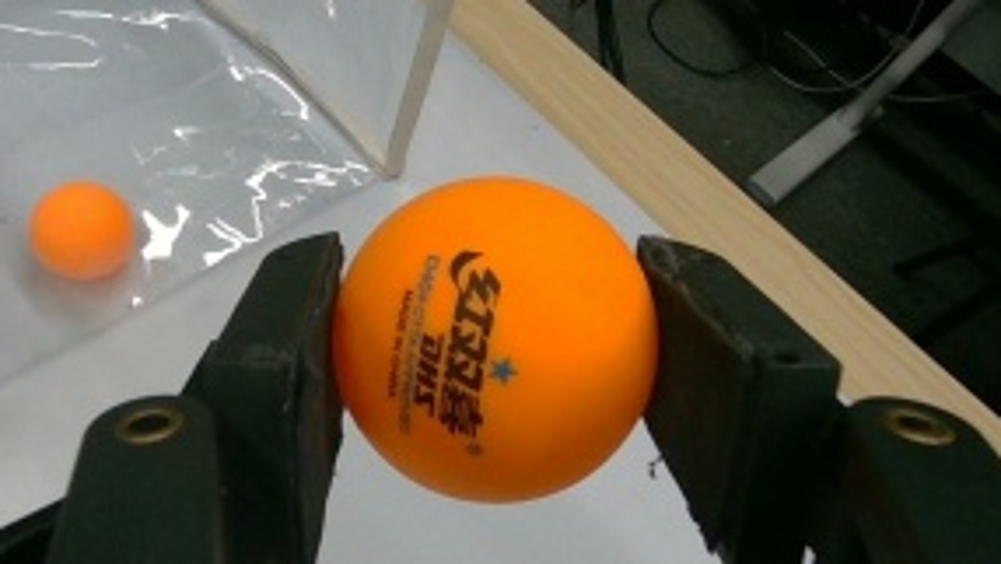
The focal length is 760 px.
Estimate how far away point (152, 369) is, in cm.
31.0
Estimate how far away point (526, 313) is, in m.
0.07
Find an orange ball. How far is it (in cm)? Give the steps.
Position in the image: (78, 218)
Opposite edges: (82, 183), (82, 278)
Apparent span = 278 - 183 = 95 px
Actual span ≈ 3.8 cm
Distance from the camera = focal length * actual span / apparent span = 760 * 3.8 / 95 = 30.4 cm
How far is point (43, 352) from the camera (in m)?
0.30
